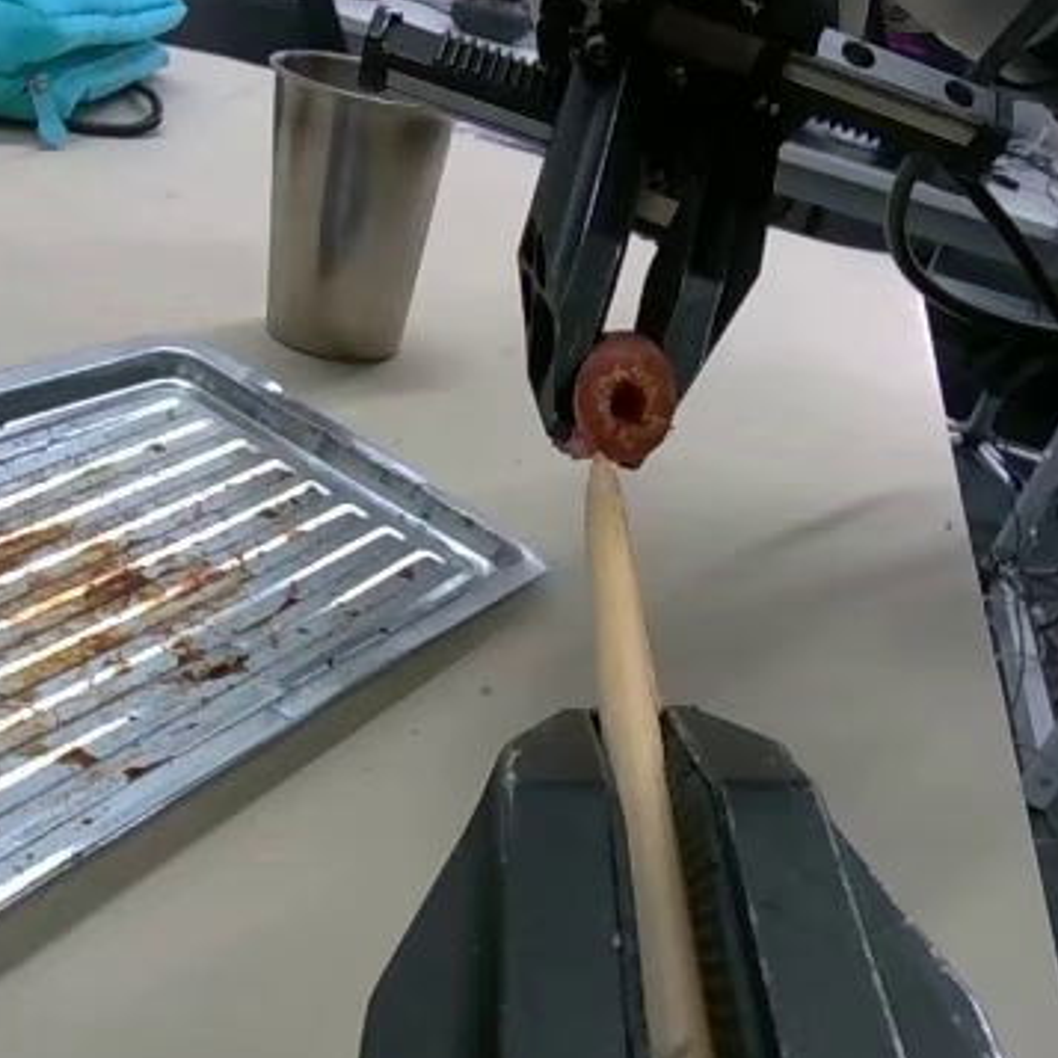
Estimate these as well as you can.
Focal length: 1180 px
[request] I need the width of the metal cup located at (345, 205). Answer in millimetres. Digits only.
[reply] 54
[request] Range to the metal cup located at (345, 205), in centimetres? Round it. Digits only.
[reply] 38
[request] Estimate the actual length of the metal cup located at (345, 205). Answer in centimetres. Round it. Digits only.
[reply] 9
